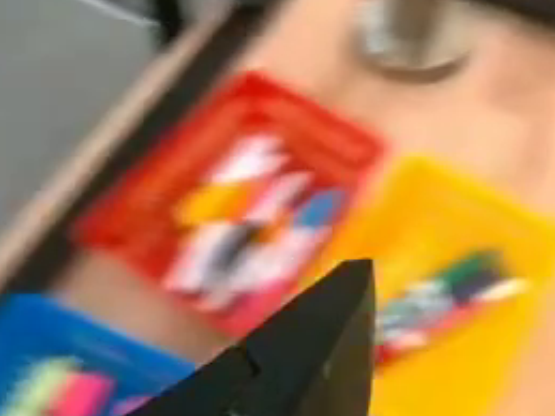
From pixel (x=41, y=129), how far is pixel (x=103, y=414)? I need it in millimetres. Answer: 1249
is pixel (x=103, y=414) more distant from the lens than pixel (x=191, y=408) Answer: Yes.
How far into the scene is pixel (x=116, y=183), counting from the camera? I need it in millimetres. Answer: 470
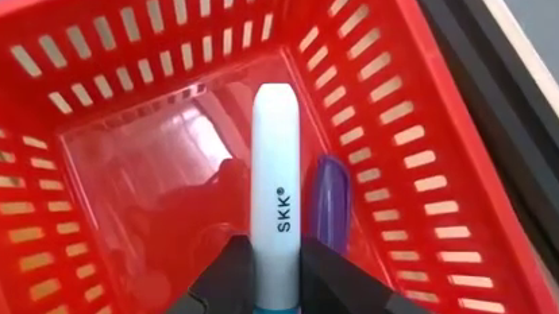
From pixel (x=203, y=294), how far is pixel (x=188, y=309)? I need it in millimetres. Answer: 6
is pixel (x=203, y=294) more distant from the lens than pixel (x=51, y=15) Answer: No.
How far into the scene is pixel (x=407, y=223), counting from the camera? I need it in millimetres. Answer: 135
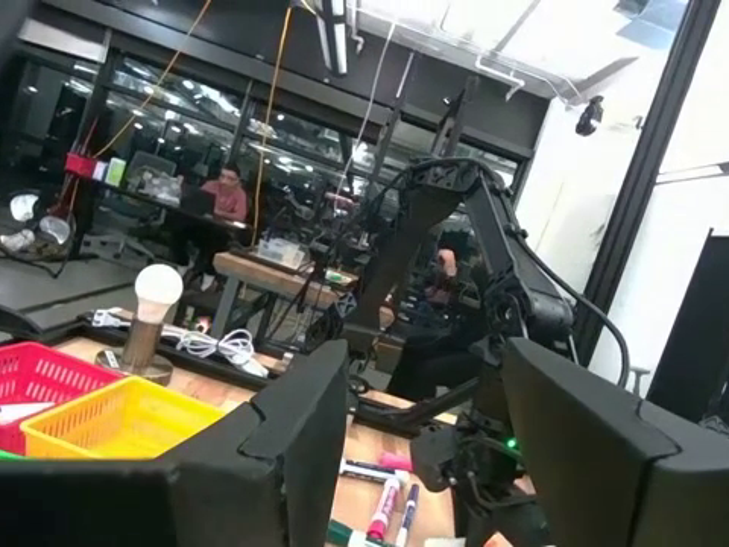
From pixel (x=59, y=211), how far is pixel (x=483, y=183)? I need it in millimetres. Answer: 4005
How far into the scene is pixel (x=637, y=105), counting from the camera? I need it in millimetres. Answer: 3871
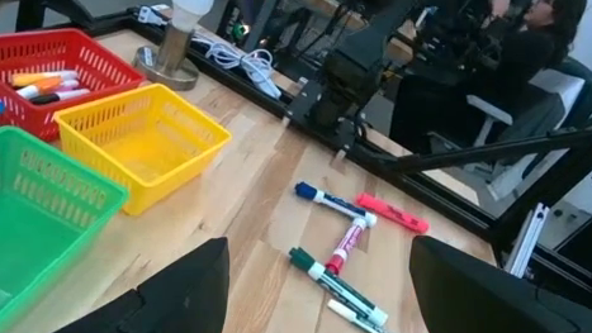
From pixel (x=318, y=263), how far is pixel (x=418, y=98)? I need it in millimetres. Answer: 2124
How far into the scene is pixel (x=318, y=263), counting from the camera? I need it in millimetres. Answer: 433
